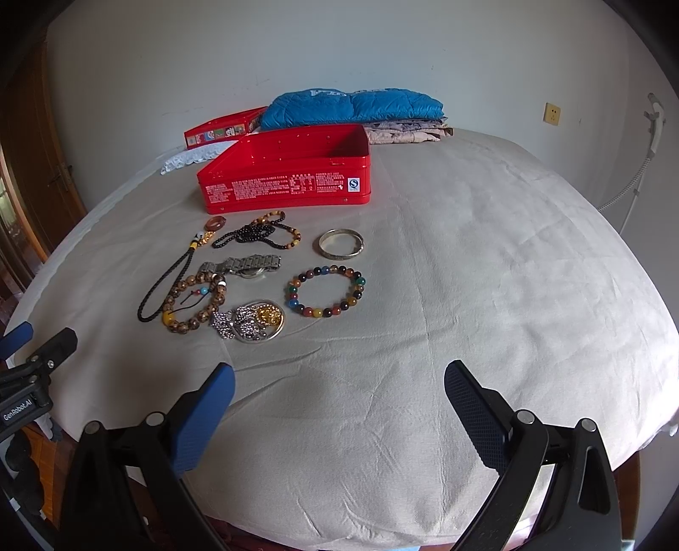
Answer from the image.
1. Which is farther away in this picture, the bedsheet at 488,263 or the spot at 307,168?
the spot at 307,168
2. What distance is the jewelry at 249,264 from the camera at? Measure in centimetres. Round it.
around 25 cm
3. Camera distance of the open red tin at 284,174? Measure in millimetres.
around 307 mm
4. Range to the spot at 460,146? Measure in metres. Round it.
around 0.56 m
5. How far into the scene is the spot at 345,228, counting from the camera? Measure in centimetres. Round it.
around 30 cm
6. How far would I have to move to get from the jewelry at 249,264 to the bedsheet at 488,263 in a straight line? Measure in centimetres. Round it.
around 25 cm
